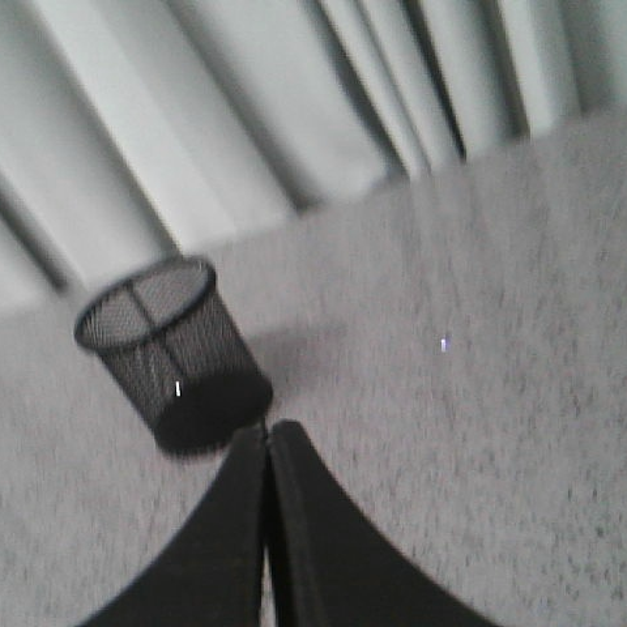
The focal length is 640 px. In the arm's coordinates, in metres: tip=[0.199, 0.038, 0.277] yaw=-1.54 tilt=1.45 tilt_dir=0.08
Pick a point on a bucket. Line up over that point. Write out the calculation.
Bucket: at (175, 354)
Spot straight below the gripper: below the picture
Offset right in the picture: about -0.087 m
Offset up in the picture: about 0.200 m
Picture right, in the arm's axes = (cos(yaw), sin(yaw)) = (cos(-1.54), sin(-1.54)) = (0.031, -1.000)
Picture up, in the arm's axes = (-sin(yaw), cos(yaw)) = (1.000, 0.031)
Move = offset right * picture right + offset up * picture up = -0.087 * (0.031, -1.000) + 0.200 * (1.000, 0.031) = (0.197, 0.093) m
Goal = tip + move = (0.199, 0.038) + (0.197, 0.093) = (0.396, 0.131) m
Length of the move = sqrt(0.197^2 + 0.093^2) = 0.218 m
Lined up before moving (within 0.02 m)? 0.218 >= 0.02, so no
